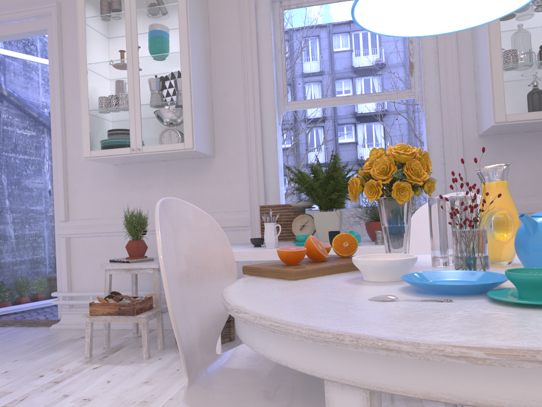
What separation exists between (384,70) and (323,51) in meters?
0.46

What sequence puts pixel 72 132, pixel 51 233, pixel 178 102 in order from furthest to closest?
pixel 51 233
pixel 72 132
pixel 178 102

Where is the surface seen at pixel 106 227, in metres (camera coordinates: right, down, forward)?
(-1.26, 0.18, 3.59)

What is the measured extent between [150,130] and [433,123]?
6.18 feet

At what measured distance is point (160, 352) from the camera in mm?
2827

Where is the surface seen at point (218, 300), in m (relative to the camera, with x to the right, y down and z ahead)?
(-0.14, 0.25, 1.22)

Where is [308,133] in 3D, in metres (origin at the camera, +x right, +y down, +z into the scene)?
(0.40, -0.75, 5.02)

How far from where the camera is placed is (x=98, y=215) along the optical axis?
3628 mm

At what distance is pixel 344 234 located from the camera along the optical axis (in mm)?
1404

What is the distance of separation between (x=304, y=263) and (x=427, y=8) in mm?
1060

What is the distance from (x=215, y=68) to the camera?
3436 millimetres

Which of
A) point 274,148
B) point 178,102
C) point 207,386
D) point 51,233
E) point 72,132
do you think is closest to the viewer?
point 207,386

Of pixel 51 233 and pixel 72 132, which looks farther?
pixel 51 233

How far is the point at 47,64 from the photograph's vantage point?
15.3 ft

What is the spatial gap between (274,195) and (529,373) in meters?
2.86

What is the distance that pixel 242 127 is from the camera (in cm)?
339

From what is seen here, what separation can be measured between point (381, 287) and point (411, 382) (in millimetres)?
386

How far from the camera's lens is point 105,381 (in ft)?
7.72

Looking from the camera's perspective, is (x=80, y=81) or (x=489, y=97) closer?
(x=489, y=97)

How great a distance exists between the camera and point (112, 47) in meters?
3.18

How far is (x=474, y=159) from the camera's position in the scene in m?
1.03

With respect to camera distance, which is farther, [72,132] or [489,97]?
[72,132]

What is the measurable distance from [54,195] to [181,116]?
56.8 inches
